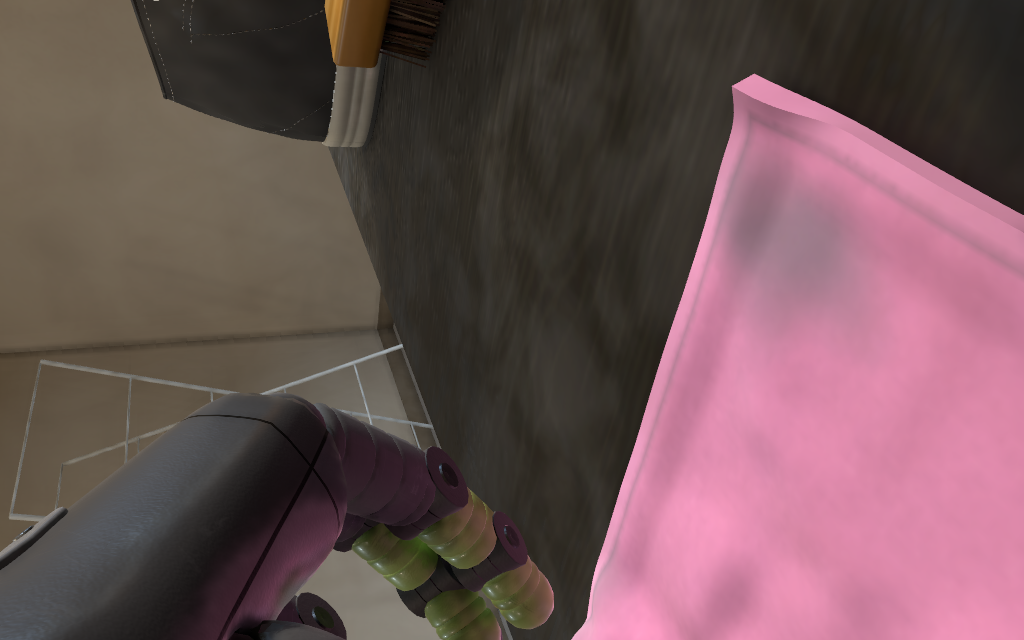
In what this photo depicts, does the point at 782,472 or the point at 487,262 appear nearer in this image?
the point at 782,472

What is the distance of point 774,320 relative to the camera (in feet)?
0.499

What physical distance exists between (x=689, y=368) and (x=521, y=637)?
0.173 metres

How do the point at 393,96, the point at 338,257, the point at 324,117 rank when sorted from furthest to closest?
1. the point at 338,257
2. the point at 324,117
3. the point at 393,96

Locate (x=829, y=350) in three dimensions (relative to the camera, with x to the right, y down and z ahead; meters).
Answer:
(0.057, 0.006, 0.141)

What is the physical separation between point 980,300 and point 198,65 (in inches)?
17.01

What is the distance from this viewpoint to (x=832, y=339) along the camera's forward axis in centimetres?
14.0

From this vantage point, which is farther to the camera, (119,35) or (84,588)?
(119,35)

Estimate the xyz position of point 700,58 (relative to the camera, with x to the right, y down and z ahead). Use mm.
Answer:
(43, -59, 176)

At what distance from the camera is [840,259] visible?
0.137 m

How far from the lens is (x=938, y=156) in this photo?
0.398 ft

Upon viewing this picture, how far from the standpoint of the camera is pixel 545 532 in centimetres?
27.6

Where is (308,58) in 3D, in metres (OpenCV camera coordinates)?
(-0.115, -0.148, 0.441)

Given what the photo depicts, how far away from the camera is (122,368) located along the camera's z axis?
3.166 meters

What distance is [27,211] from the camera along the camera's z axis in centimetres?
283.5

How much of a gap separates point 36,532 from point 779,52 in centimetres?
14.7

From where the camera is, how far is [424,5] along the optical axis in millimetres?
343

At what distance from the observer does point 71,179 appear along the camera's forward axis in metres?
2.821

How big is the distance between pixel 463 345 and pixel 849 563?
0.231 meters

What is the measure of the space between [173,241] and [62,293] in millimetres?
473

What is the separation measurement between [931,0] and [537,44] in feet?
0.505

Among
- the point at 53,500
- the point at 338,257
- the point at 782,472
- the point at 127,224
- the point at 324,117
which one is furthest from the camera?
the point at 338,257

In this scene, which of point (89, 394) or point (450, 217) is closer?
point (450, 217)
